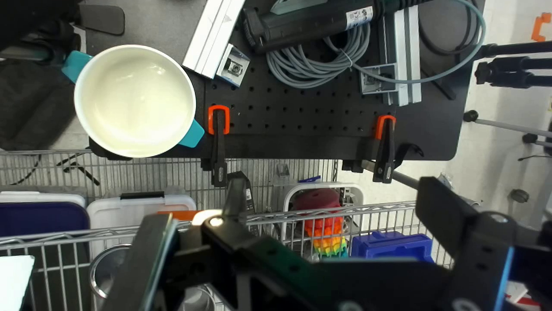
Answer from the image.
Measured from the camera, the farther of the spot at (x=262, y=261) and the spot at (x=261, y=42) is the spot at (x=261, y=42).
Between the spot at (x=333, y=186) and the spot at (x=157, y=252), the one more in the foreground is the spot at (x=157, y=252).
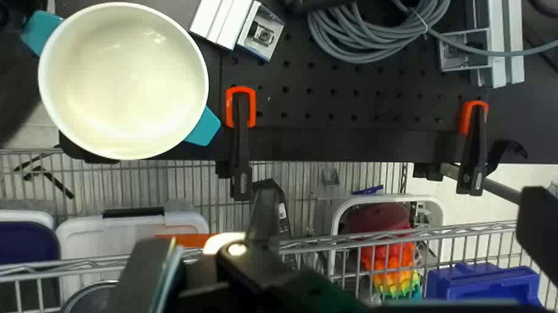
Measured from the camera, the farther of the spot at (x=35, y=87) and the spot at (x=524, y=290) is the spot at (x=35, y=87).
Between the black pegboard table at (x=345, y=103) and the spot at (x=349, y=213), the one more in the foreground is the black pegboard table at (x=345, y=103).
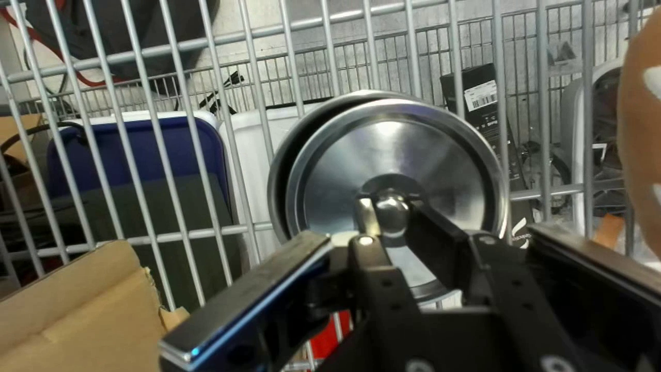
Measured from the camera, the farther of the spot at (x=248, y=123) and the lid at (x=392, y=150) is the spot at (x=248, y=123).
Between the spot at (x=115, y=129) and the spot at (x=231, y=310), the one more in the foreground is the spot at (x=231, y=310).
